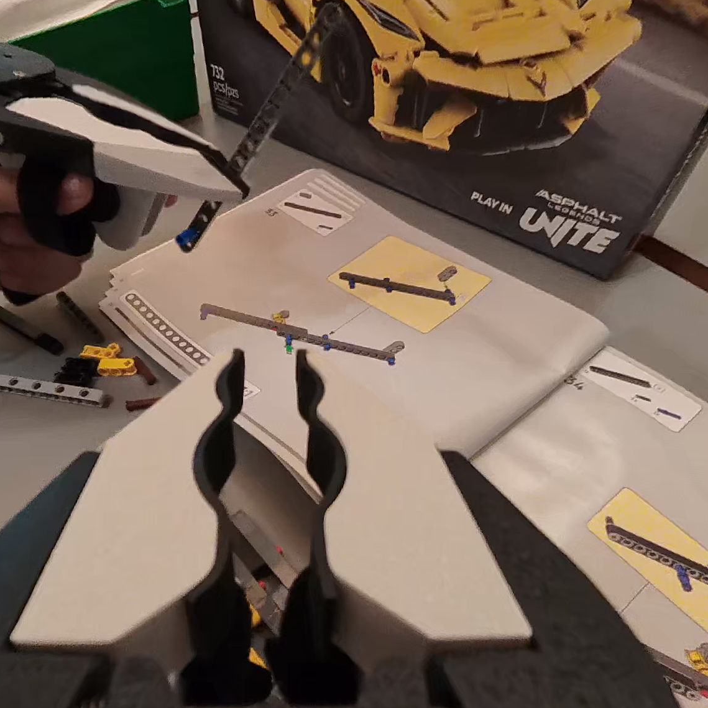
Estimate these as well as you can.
The point at 183,260 appears at a camera distance of 35.6 centimeters.
Checking the point at 233,691 against the point at 367,345, the one with less depth is the point at 233,691.
The range from the camera to the point at 354,328 is 31.0 centimeters.
